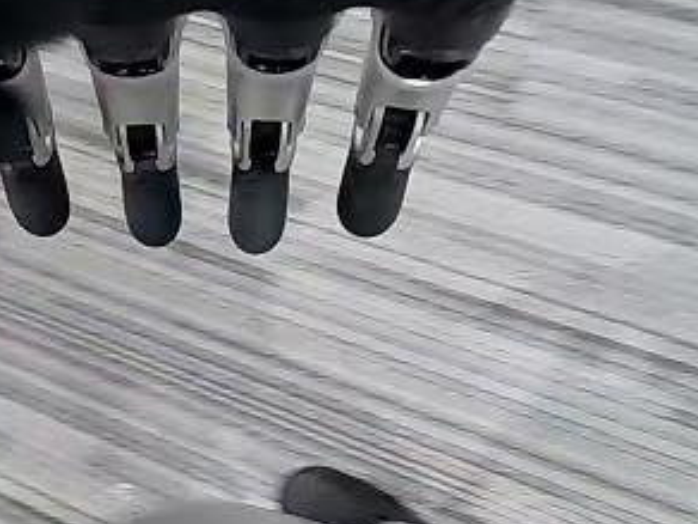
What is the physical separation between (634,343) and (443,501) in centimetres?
17.8

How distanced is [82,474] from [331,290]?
0.861 ft

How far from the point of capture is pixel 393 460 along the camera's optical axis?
0.588m

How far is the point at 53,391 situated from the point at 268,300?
20.5 cm

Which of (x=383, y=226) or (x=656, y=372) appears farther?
(x=656, y=372)

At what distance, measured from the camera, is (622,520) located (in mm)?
567

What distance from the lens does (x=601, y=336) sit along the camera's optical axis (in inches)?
23.76

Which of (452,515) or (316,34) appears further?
(452,515)

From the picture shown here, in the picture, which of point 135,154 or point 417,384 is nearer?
point 135,154

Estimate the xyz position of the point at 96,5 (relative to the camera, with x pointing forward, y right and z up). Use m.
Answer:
(0.069, -0.022, 0.022)

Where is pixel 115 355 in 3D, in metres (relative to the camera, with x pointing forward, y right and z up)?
(0.624, -0.198, -0.076)

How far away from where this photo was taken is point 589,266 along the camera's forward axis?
61.7 cm

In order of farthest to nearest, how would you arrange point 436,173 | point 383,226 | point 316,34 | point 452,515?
point 436,173, point 452,515, point 383,226, point 316,34

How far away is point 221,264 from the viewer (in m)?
0.638

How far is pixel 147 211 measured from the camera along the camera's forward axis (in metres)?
0.174

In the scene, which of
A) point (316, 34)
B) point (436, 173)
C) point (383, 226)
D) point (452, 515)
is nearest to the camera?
point (316, 34)

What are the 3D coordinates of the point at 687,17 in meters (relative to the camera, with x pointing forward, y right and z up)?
(0.660, 0.241, 0.170)

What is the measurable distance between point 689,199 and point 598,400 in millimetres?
158

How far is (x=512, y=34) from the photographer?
0.668m

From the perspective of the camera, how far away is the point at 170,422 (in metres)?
0.606

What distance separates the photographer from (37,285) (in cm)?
64.4

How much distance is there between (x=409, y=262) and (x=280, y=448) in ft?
0.590

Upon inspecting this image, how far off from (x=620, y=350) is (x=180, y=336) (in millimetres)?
337
